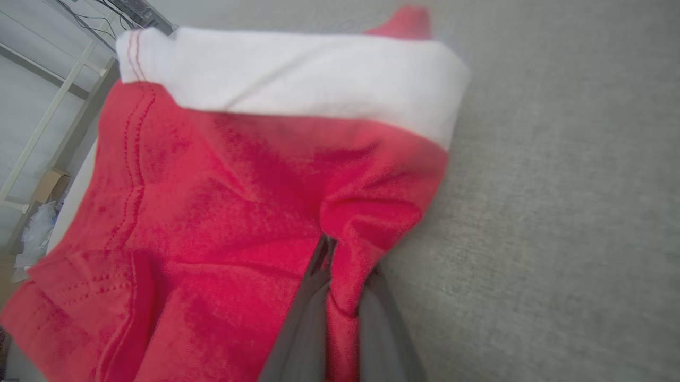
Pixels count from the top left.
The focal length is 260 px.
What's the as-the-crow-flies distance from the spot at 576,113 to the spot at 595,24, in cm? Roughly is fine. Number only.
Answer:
4
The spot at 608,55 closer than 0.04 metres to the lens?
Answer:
No
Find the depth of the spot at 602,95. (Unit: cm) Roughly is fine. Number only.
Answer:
8
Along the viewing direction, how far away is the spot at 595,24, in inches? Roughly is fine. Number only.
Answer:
3
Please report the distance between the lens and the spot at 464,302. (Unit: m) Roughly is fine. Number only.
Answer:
0.08
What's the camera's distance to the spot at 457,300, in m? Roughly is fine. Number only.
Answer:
0.08
